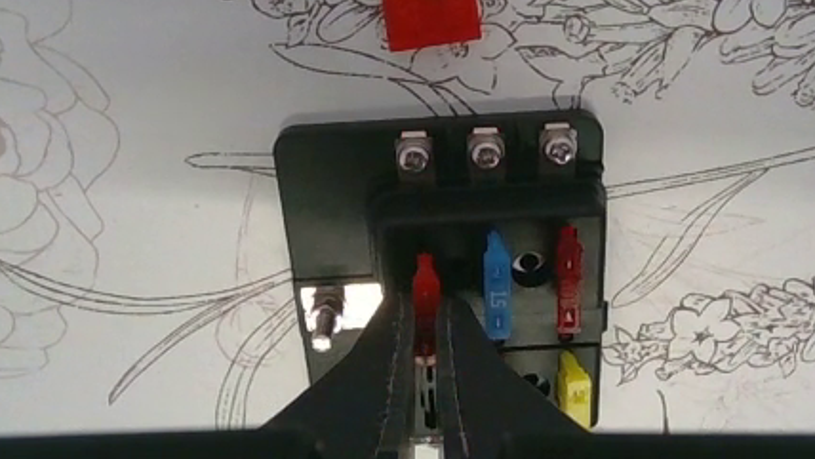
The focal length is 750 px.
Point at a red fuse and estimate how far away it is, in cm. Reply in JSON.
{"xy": [570, 256], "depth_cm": 15.4}
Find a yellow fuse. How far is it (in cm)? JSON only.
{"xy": [574, 379], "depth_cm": 16.4}
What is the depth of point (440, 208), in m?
0.154
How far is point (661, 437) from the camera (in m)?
0.034
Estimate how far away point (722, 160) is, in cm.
16.7
